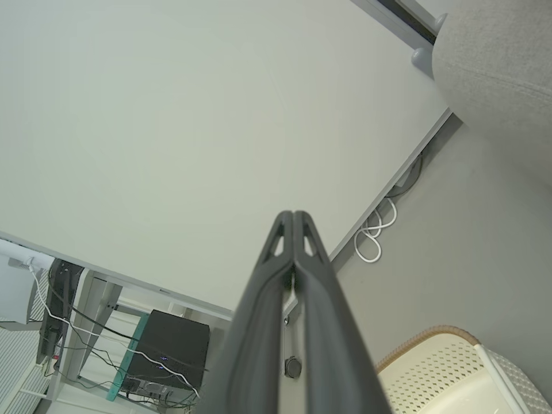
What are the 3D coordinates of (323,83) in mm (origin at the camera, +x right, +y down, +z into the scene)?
(111, -290, 650)

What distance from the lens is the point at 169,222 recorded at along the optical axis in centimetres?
83.8

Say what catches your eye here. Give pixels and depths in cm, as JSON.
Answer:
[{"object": "basket", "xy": [447, 356], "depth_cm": 43.0}]

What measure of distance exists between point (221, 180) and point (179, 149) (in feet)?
0.419

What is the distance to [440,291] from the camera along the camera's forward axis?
590 mm

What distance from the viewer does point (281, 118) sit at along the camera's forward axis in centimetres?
69.0

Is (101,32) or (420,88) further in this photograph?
(420,88)

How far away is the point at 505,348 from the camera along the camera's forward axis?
432mm

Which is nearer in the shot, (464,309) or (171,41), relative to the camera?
(464,309)

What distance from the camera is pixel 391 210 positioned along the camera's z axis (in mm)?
847

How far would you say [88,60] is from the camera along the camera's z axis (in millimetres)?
614

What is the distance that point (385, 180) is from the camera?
785 mm

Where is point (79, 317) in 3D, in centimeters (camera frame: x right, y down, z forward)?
(-75.7, 42.5, 111.3)

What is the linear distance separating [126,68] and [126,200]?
342mm

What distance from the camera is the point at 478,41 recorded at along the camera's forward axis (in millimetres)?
278

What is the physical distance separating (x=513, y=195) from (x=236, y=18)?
67.3 cm

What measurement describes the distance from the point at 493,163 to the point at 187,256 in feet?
2.854
